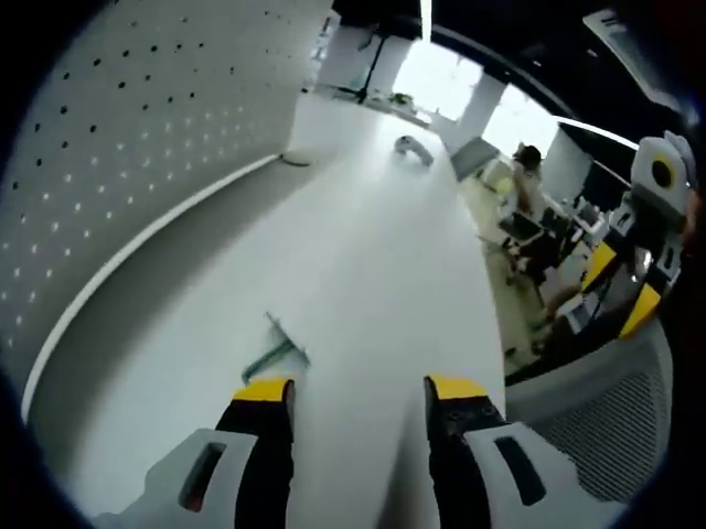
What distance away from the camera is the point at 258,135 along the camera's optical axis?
0.271 meters

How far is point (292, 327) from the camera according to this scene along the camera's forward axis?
163 millimetres

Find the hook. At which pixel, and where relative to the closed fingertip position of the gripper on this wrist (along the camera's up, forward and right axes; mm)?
(274, 353), offset (-2, 10, -49)

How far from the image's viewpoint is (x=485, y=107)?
3.868 meters

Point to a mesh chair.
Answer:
(607, 419)

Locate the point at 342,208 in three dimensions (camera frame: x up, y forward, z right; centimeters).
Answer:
(7.8, 29.4, -1.8)

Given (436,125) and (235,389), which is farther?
(436,125)

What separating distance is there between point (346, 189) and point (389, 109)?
310.1 centimetres

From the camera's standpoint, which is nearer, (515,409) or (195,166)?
(515,409)

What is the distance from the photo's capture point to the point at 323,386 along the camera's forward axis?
0.140 m

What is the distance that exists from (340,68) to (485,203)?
3845mm

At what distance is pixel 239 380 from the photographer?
12.3 centimetres

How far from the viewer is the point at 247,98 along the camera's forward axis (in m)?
0.204

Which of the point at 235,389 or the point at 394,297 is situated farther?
the point at 394,297

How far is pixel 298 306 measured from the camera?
17.7 cm

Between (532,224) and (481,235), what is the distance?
0.897 meters

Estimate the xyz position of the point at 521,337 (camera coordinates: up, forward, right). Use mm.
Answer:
(-527, 1427, 1271)

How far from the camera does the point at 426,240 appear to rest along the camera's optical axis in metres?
0.305

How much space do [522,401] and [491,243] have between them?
2.409 metres
